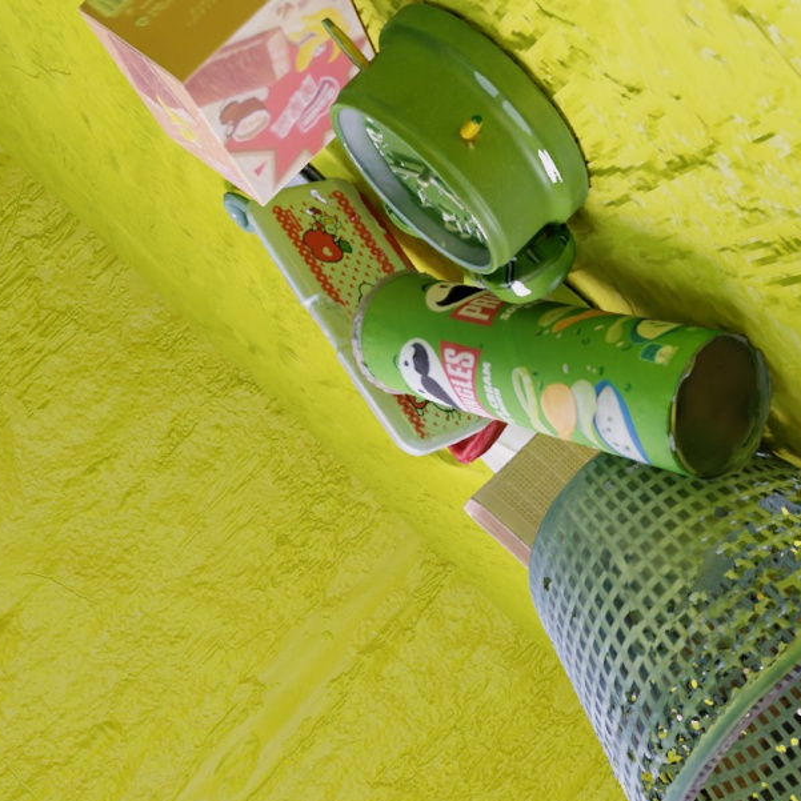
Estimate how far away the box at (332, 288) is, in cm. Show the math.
Opposite edges: (286, 188), (482, 456)
Real span across the view ~ 21.7 cm
Span in the image = sqrt((482 - 286)**2 + (456 - 188)**2) = 332 px
Focal length ~ 1220 px
Distance from the camera = focal length * real span / span in the image = 1220 * 21.7 / 332 = 79.7 cm
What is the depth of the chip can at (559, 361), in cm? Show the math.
Opposite edges: (352, 321), (767, 416)
Real span across the view ~ 21.7 cm
Span in the image = sqrt((767 - 352)**2 + (416 - 321)**2) = 426 px
Distance from the camera = focal length * real span / span in the image = 1220 * 21.7 / 426 = 62.1 cm
